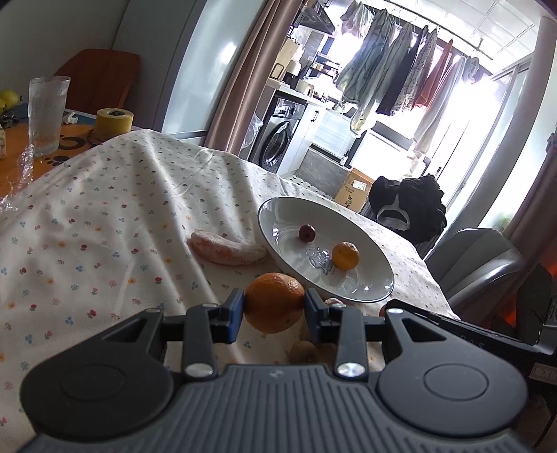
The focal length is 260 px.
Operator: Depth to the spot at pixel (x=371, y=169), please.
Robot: 2.658 m
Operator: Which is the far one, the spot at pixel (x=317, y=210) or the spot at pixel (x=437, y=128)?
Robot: the spot at pixel (x=437, y=128)
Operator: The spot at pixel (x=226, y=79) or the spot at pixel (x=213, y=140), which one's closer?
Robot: the spot at pixel (x=226, y=79)
